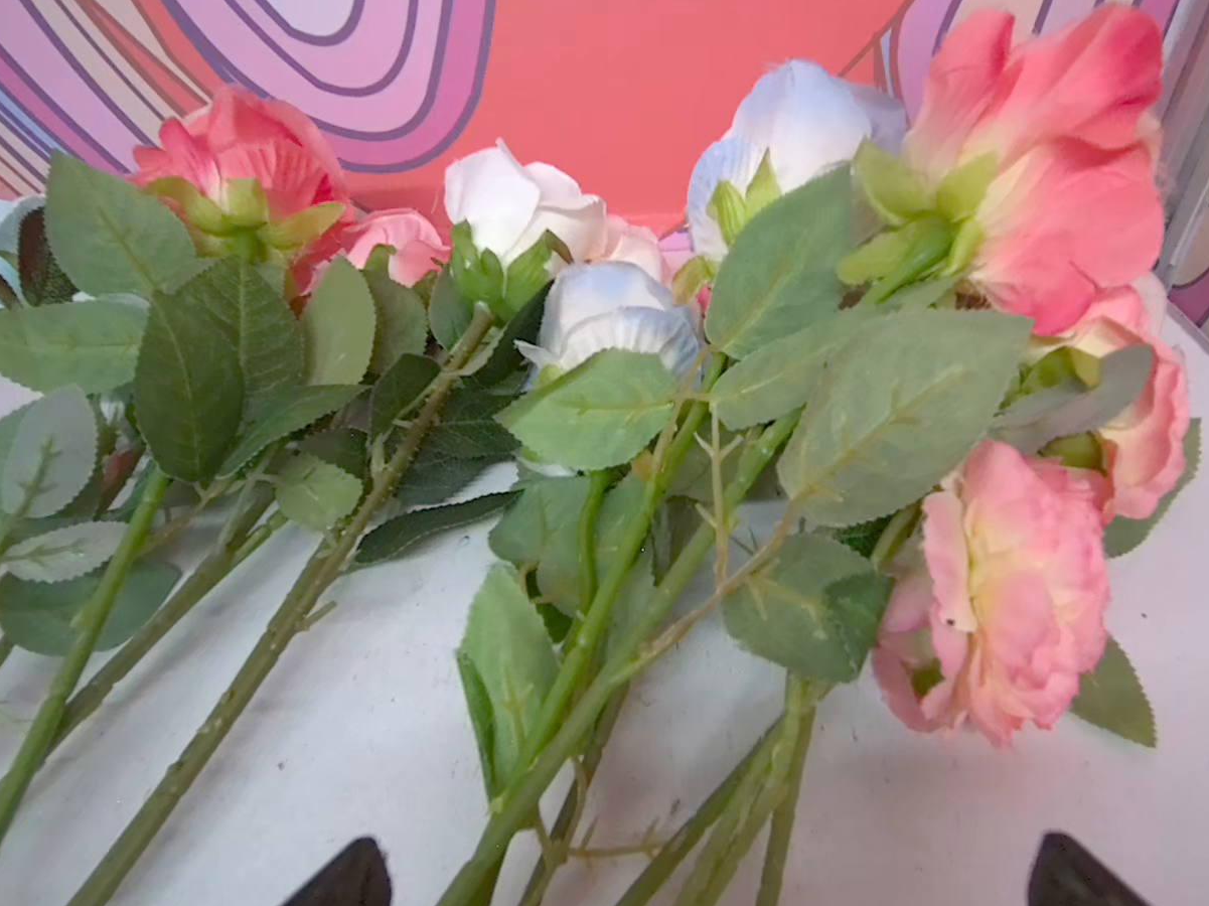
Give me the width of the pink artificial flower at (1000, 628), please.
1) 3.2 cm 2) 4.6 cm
2
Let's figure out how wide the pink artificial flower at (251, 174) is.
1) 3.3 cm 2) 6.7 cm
2
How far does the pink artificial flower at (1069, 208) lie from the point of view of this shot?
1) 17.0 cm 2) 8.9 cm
1
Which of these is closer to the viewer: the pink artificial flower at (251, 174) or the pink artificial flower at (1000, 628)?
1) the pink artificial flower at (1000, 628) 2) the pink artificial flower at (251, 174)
1
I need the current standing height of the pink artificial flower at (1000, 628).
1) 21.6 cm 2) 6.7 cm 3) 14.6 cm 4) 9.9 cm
2
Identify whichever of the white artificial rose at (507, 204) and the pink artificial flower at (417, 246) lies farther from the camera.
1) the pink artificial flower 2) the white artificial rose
1
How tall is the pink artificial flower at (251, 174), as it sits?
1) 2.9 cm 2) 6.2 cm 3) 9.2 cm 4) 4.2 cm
3
